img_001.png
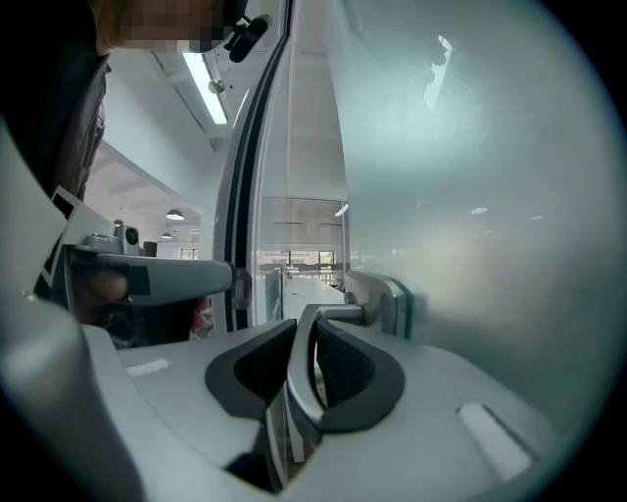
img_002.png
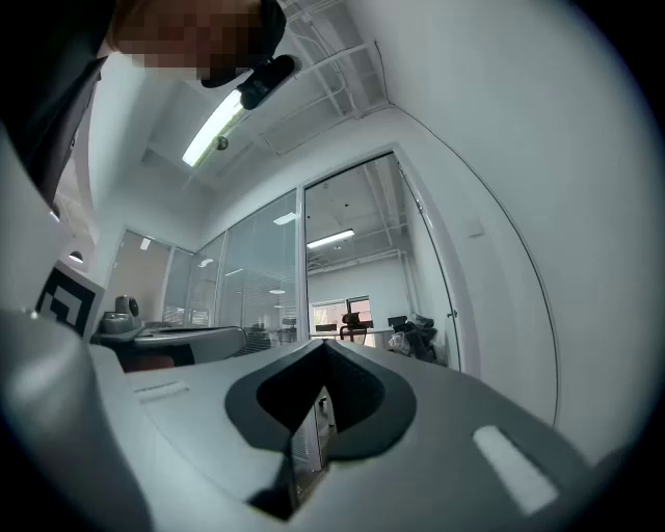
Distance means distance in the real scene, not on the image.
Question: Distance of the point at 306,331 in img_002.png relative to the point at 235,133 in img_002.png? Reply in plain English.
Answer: Approximately 9.9ft.

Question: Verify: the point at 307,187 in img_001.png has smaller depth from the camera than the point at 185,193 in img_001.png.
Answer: no

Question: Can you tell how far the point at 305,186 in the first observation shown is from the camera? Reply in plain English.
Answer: I'd estimate 10.7ft.

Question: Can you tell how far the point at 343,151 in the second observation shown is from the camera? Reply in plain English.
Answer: I'd estimate 4.8ft.

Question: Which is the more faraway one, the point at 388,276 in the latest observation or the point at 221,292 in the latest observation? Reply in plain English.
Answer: The point at 388,276 in the latest observation is the more distant one.

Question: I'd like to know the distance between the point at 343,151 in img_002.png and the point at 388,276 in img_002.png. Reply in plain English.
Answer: ~13.3ft

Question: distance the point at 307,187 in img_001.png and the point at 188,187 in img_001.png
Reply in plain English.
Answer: Approximately 8.4ft.

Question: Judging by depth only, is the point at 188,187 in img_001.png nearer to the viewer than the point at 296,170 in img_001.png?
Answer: yes

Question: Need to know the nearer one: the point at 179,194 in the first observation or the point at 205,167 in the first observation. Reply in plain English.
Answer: The point at 179,194 in the first observation is closer to the camera.

